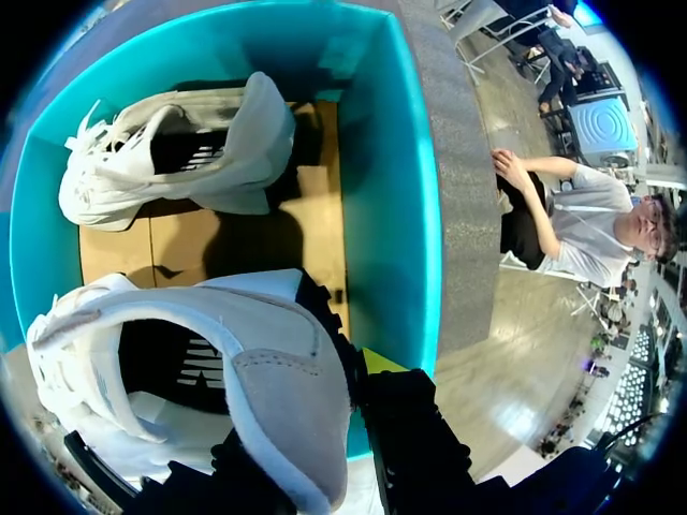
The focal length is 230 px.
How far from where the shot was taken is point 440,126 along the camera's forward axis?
248mm

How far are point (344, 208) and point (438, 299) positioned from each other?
0.455 ft

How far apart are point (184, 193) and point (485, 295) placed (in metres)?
0.39

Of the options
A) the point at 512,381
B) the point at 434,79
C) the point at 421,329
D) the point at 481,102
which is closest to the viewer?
the point at 421,329

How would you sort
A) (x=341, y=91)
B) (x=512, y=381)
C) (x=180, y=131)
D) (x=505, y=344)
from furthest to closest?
(x=512, y=381) → (x=505, y=344) → (x=341, y=91) → (x=180, y=131)

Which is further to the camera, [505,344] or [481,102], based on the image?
[505,344]

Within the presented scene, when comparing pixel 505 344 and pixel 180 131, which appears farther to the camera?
pixel 505 344

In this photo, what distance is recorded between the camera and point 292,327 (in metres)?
0.08

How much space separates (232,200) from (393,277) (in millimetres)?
142

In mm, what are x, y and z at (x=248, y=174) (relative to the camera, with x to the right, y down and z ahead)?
(-57, -54, 122)

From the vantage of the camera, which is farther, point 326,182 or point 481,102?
point 481,102

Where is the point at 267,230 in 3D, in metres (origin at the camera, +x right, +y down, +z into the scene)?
(-0.070, -0.031, 0.206)

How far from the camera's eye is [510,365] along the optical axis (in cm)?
160.8

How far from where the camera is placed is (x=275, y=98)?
0.09 m

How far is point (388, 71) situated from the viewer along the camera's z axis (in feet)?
0.32

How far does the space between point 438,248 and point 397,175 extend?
0.05 meters

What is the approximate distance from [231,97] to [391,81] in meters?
0.10

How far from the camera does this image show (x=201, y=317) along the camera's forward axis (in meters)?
0.07

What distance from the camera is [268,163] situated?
12.2 cm

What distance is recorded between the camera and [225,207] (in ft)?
0.58

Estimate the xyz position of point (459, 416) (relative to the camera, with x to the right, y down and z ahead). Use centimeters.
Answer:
(106.1, 138.6, 148.9)

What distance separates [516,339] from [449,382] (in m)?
0.89

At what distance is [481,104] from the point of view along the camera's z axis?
3.868 ft
